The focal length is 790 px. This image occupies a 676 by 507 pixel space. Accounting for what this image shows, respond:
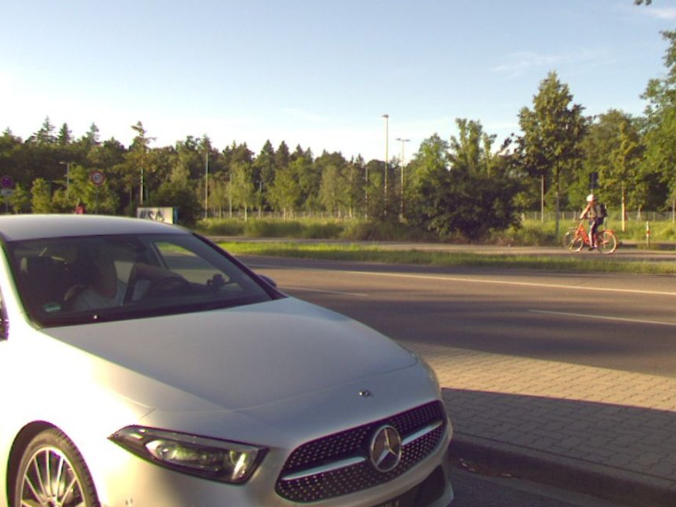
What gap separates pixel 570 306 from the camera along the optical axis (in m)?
11.4

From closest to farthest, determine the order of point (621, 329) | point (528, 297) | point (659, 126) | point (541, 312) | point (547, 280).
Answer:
point (621, 329)
point (541, 312)
point (528, 297)
point (547, 280)
point (659, 126)

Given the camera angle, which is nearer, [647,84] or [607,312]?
[607,312]

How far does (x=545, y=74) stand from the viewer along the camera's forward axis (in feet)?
100

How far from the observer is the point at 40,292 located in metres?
5.52

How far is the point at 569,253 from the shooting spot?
24.9 meters

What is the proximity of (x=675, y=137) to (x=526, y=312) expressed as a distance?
2466 cm

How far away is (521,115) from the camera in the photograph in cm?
3108

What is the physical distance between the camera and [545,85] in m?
30.5

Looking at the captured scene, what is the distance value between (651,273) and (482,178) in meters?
13.7

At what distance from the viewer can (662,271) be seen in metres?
18.6

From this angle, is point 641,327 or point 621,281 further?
point 621,281

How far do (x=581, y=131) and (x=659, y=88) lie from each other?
1111cm

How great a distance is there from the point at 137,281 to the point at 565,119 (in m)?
27.5

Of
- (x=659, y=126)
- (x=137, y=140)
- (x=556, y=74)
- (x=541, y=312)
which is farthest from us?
(x=137, y=140)

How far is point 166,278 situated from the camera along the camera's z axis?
499cm

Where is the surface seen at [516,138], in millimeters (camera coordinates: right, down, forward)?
(7072, -4441, 30699)

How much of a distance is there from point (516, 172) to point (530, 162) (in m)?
1.33

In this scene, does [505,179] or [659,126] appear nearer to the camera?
[505,179]

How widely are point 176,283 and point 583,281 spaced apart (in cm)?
1264

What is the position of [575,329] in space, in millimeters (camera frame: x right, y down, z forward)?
(2817, 860, 9309)

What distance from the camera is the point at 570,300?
12133 mm

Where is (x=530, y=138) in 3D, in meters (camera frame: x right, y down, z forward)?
(7.44, -4.34, 29.90)
